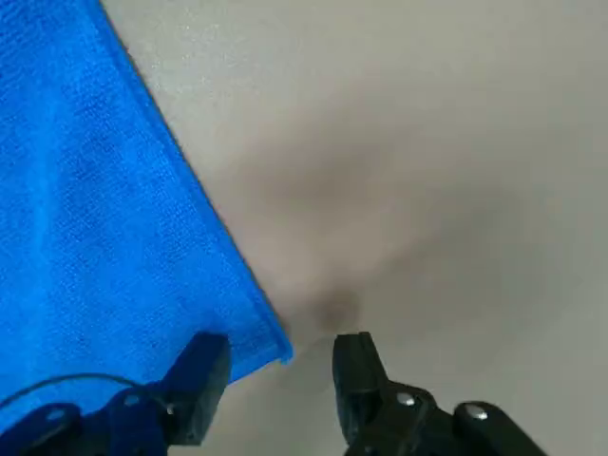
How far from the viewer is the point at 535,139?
0.490ft

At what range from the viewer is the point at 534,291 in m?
0.168

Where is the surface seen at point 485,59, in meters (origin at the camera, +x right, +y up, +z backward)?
(0.069, 0.067, -0.141)

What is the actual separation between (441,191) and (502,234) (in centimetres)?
3.5

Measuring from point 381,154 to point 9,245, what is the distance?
0.160 meters

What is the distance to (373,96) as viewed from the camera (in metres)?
0.143

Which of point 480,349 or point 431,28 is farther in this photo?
point 480,349

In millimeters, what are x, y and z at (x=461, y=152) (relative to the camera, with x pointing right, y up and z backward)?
(63, 33, -150)

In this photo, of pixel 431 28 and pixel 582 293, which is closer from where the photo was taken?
pixel 431 28

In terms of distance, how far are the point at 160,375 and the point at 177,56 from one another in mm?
140

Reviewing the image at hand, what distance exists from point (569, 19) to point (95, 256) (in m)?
0.211

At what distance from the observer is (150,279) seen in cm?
15.9

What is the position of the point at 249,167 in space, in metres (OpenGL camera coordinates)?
(-0.023, 0.026, -0.149)

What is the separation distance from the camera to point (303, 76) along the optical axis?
0.140 meters

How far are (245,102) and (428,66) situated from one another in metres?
0.072

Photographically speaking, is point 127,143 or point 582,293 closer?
point 127,143

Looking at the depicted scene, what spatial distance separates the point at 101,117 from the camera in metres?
0.141

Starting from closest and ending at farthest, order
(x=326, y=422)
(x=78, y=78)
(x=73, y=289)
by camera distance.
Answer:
1. (x=78, y=78)
2. (x=73, y=289)
3. (x=326, y=422)

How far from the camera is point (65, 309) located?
0.162 m

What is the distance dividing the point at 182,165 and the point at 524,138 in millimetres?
139

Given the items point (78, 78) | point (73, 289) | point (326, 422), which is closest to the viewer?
point (78, 78)

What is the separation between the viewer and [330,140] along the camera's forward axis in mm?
147

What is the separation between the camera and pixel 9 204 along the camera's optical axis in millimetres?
149
